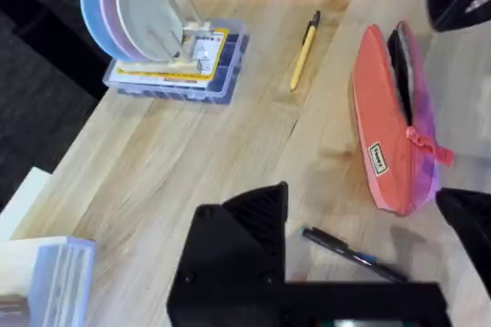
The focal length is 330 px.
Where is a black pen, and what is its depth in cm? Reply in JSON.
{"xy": [314, 234], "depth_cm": 39.4}
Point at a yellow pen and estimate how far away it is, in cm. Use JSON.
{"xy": [314, 23], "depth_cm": 51.3}
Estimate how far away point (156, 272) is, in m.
0.414
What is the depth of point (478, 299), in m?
0.354
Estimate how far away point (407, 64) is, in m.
0.367
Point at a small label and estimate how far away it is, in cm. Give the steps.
Pixel: (378, 163)
Endpoints: (373, 144), (382, 173)
Size in the image = sqrt((382 - 373)^2 + (173 - 144)^2) = 30 px
True size: about 3.5 cm
Depth = focal length * true size / size in the image = 330 * 3.5 / 30 = 38.5 cm
